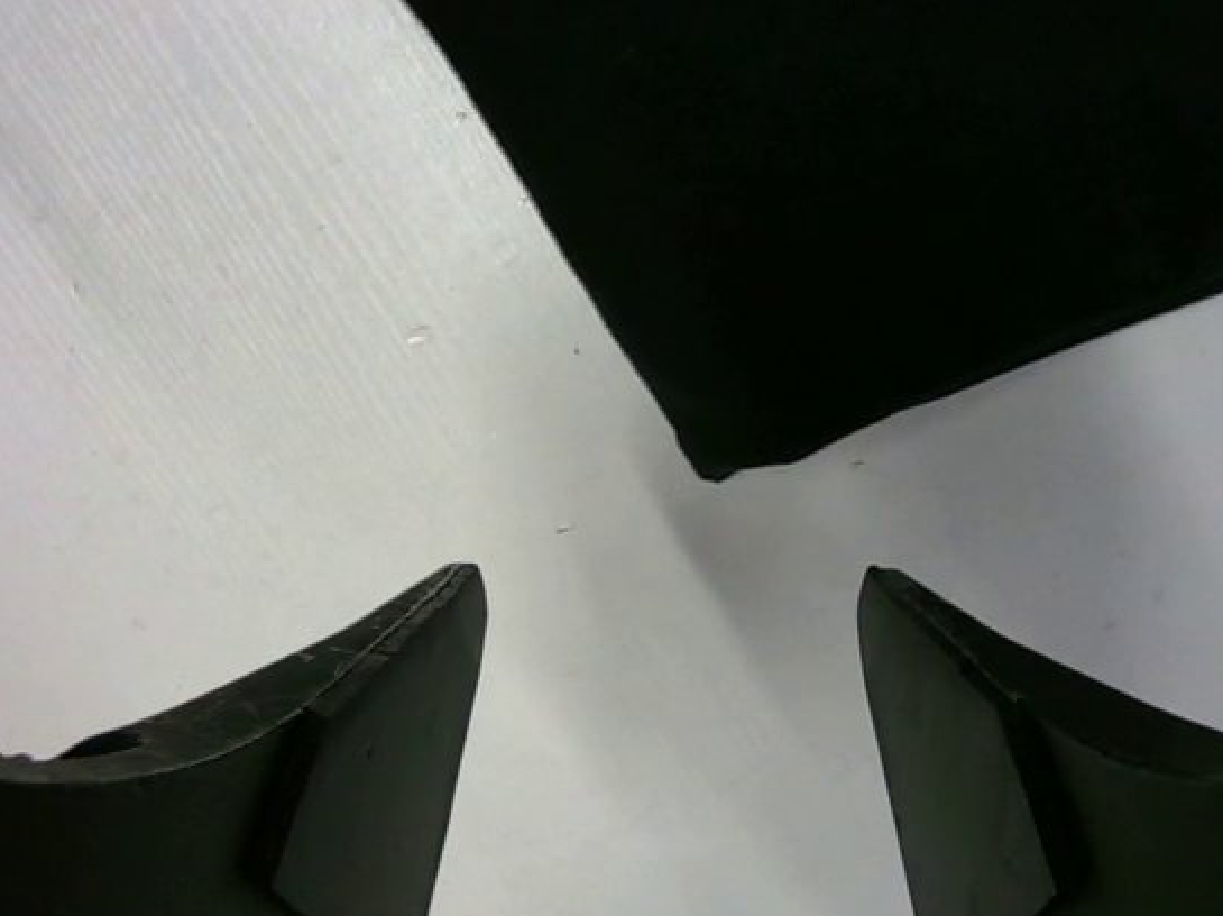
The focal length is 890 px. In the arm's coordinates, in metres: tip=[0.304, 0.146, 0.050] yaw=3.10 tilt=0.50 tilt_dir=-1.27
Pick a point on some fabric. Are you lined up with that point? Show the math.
Fabric: at (847, 171)
Spot straight below the gripper: (708, 478)
Error right in the picture ~ 0.025 m
Error up in the picture ~ 0.064 m
Picture right, in the arm's axes = (cos(yaw), sin(yaw)) = (cos(3.10), sin(3.10)) = (-0.999, 0.042)
Picture up, in the arm's axes = (-sin(yaw), cos(yaw)) = (-0.042, -0.999)
Move = error right * picture right + error up * picture up = 0.025 * (-0.999, 0.042) + 0.064 * (-0.042, -0.999) = (-0.028, -0.063) m
New position = tip + move = (0.304, 0.146) + (-0.028, -0.063) = (0.276, 0.083) m
Distance to move = sqrt((-0.028)**2 + (-0.063)**2) = 0.069 m
Lined up (within 0.02 m)? 0.069 >= 0.02, so no
